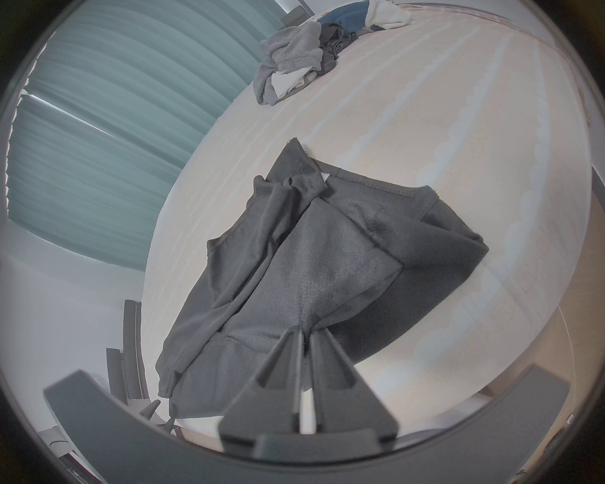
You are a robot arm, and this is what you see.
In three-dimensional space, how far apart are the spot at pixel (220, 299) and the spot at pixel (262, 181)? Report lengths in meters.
Approximately 0.143 meters.
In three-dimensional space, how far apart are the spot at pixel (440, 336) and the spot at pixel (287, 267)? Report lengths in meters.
Approximately 0.113 meters.
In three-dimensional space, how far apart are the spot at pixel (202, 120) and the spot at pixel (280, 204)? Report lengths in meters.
Approximately 1.581 meters.
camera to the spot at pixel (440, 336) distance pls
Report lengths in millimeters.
It's roughly 68 millimeters from the lens.
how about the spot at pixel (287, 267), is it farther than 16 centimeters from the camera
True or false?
False
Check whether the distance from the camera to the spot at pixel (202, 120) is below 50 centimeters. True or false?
False
